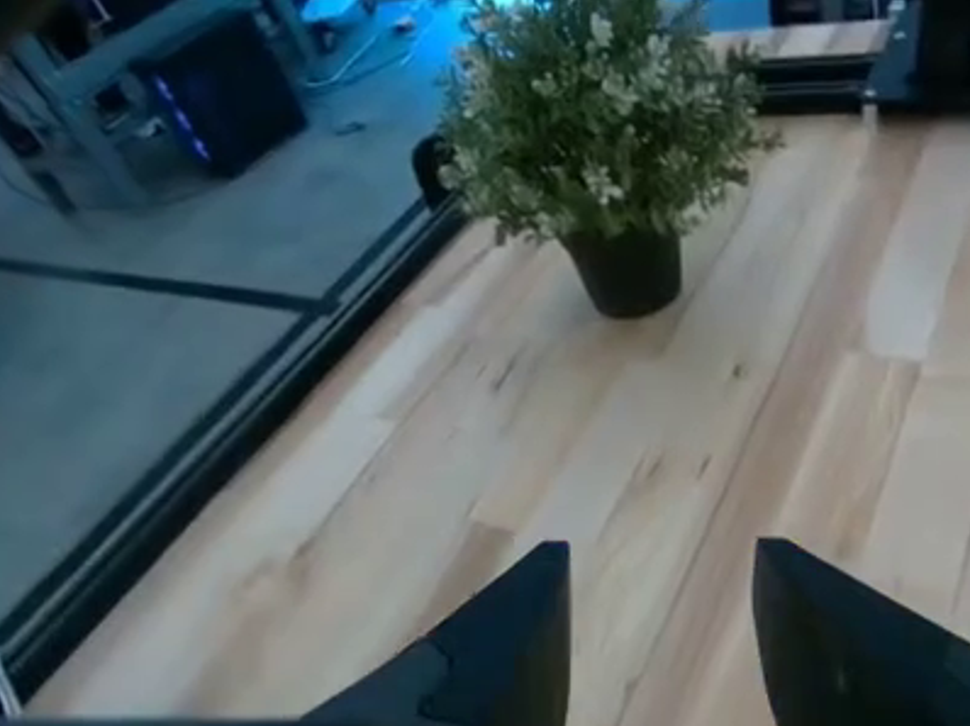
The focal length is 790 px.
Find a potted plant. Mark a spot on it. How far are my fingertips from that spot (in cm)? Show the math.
Where the fingertips would meet: pixel (671, 577), depth: about 11.0 cm
Potted plant: pixel (603, 127), depth: about 40.8 cm
Forward = object depth - fingertip depth = 40.8 - 11.0 = 29.8 cm
Right of the fingertips: about -0.7 cm
Down from the fingertips: about -18.0 cm
Straight-line distance = sqrt(forward^2 + right^2 + down^2) = sqrt(29.8^2 + (-0.7)^2 + (-18.0)^2) = 34.8 cm
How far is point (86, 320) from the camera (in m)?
2.64
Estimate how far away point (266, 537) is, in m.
0.48
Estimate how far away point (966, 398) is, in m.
0.43
